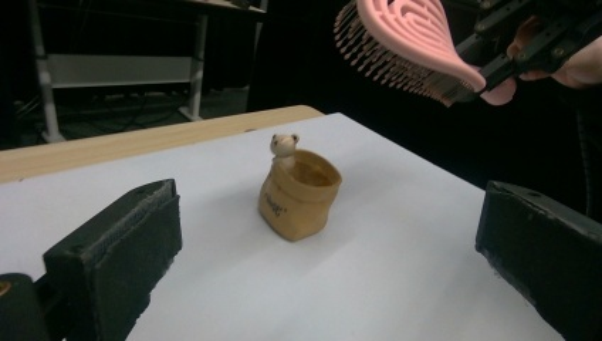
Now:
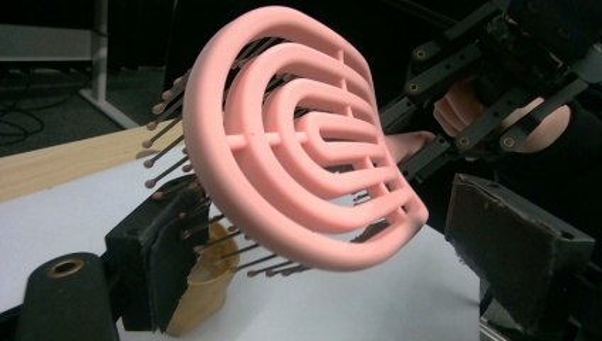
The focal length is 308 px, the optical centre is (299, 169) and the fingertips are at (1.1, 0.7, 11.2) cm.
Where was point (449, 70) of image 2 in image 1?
[509, 11]
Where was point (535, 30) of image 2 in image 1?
out of view
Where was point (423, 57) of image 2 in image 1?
[489, 6]
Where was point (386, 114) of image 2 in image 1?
[460, 46]
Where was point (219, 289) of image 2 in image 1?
[325, 201]
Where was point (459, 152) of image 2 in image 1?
[518, 64]
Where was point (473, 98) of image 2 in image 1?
[533, 33]
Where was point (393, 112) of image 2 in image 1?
[466, 44]
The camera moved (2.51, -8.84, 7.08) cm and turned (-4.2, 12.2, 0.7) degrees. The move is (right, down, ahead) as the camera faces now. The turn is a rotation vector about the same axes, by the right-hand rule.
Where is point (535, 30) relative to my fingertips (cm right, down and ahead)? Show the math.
In image 1: out of view, so can't triangulate
Depth ≈ 15.8 cm
Right of the camera ≈ 12.3 cm
Down from the camera ≈ -7.2 cm
Offset = (right, down, depth) − fingertips = (12.3, -7.2, 15.8) − (1.1, 0.7, 11.2) = (11.2, -7.9, 4.6) cm
Between the fingers? no
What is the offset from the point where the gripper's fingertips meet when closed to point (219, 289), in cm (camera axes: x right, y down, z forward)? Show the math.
In image 1: (325, 201)
Lens distortion: small
Without the rotation = (325, 201) rotated by (4.2, -12.2, -0.7) degrees = (259, 178)
Parallax in y = 178 − 289 = -111 px
Pixels from centre = 178 − 169 = 9 px
Depth = (focal length × move down − pixels from centre × move ahead) ÷ parallax = (308 × (-8.84) − 9 × 7.08) ÷ (-111) = (-2722.72 − 63.72) ÷ (-111) = -2786.44 ÷ (-111) = 25.1 cm
Right of the camera = (x − centre x) × depth ÷ focal length = (219 − 299) × 25.1 ÷ 308 = -6.5 cm
Down from the camera = (y − centre y) × depth ÷ focal length = (289 − 169) × 25.1 ÷ 308 = 9.8 cm
Offset = (right, down, depth) − fingertips = (-6.5, 9.8, 25.1) − (1.1, 0.7, 11.2) = (-7.6, 9.1, 13.9) cm
Between the fingers? no
